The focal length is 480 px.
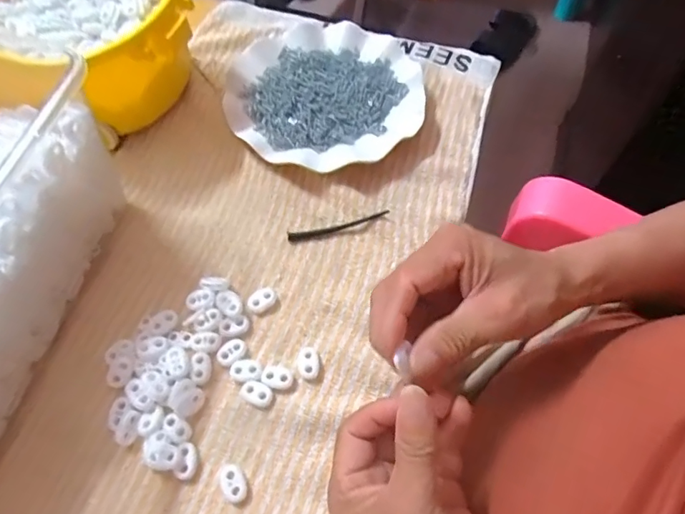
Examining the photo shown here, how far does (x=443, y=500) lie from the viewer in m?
0.28

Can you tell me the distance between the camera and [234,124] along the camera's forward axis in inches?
17.10

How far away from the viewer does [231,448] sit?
0.33m

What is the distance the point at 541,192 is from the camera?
0.44 meters

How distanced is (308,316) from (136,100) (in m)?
0.24

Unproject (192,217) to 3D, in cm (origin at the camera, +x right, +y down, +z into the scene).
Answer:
(-12.7, -3.4, 41.0)

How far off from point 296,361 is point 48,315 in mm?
179

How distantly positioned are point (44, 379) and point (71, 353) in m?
0.02

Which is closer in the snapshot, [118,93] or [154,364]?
[154,364]

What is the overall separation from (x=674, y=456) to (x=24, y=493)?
1.241 feet

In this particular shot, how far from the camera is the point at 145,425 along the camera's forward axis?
32.3 cm

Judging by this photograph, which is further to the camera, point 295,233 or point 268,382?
point 295,233

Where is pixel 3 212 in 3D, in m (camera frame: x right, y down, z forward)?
(-0.204, -0.026, 0.289)

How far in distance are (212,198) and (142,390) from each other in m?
0.17

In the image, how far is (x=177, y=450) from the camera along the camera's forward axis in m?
0.32

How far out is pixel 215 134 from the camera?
0.45 meters

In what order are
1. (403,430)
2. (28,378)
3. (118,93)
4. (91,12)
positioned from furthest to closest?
1. (91,12)
2. (118,93)
3. (28,378)
4. (403,430)

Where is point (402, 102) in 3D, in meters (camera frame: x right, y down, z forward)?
(0.056, -0.144, 0.454)

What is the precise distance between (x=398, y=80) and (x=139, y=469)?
394 mm

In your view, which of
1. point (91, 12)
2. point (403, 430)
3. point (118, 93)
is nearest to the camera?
point (403, 430)

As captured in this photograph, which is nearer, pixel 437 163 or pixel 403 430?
pixel 403 430

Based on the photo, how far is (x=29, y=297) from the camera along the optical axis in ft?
1.07

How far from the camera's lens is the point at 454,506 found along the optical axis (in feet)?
0.91
